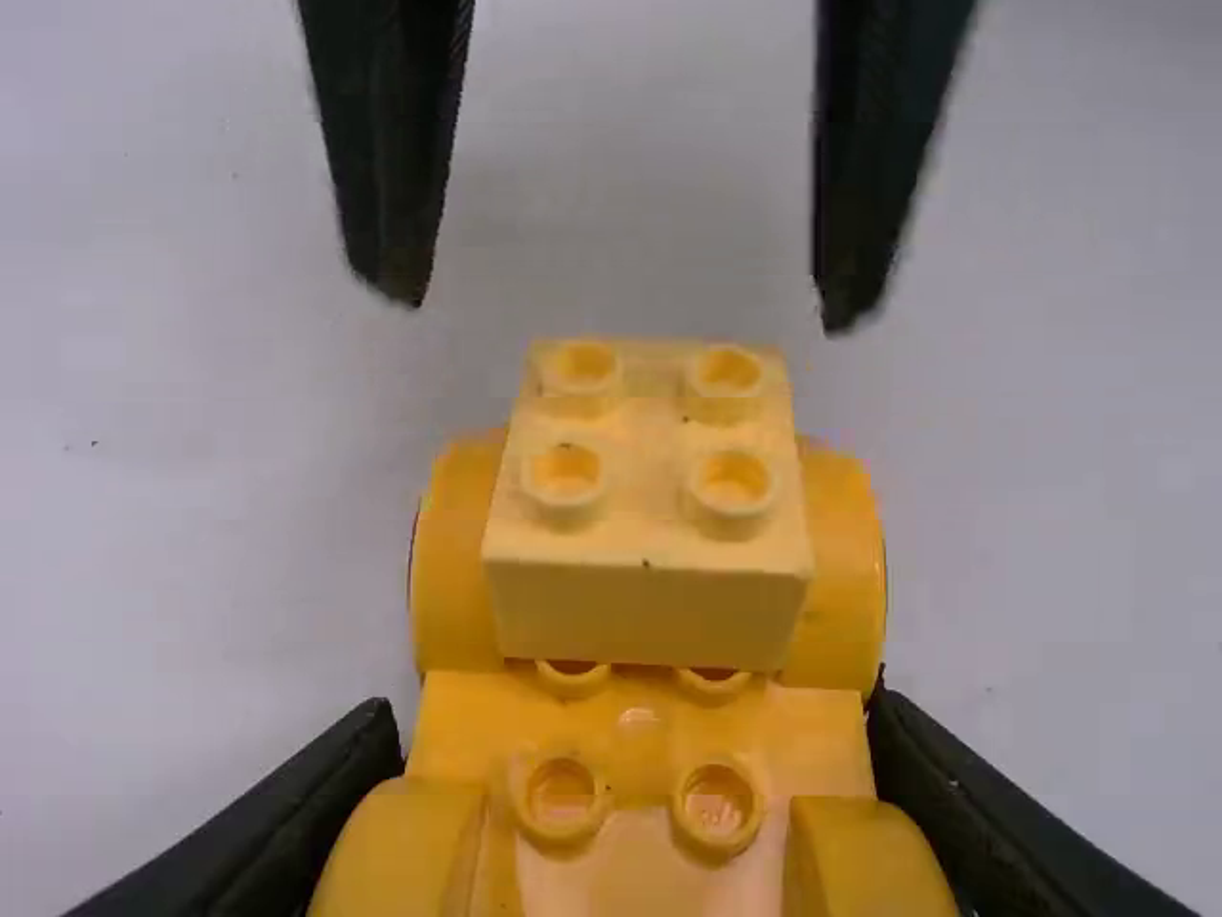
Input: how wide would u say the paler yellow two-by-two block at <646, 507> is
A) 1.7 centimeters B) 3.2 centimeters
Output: B) 3.2 centimeters
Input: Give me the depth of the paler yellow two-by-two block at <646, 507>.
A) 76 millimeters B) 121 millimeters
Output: A) 76 millimeters
